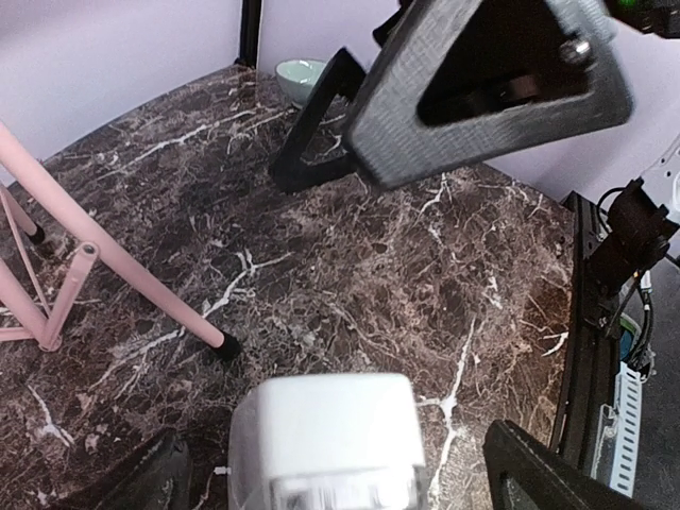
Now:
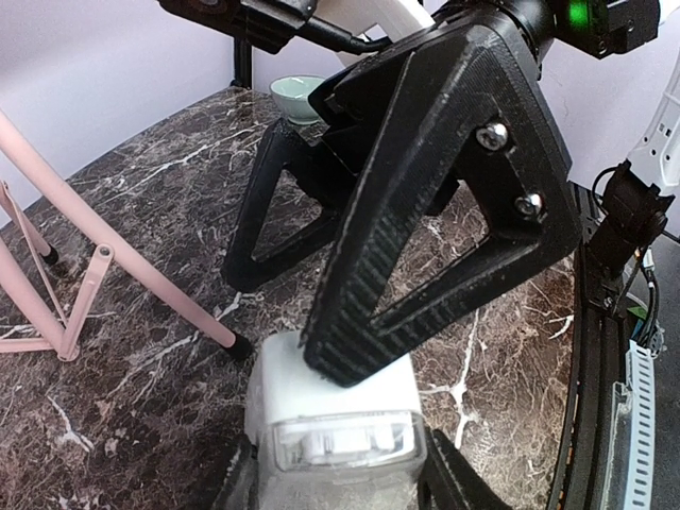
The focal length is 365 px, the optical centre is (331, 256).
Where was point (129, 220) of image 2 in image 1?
[119, 201]
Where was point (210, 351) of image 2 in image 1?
[197, 347]
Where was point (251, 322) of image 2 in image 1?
[240, 319]
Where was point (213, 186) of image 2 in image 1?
[209, 170]
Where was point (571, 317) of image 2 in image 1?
[565, 334]
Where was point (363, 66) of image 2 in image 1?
moved
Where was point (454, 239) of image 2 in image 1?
[454, 244]
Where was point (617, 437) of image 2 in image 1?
[601, 460]
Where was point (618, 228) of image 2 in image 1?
[620, 247]
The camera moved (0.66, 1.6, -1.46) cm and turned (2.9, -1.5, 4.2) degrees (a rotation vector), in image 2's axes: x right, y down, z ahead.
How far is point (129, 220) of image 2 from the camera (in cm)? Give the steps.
Match in image 1: (119, 201)
Lens distortion: too large to triangulate
Estimated depth ≈ 39.8 cm
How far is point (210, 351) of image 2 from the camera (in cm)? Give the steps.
Match in image 1: (197, 347)
Lens distortion: too large to triangulate
Estimated depth ≈ 29.6 cm
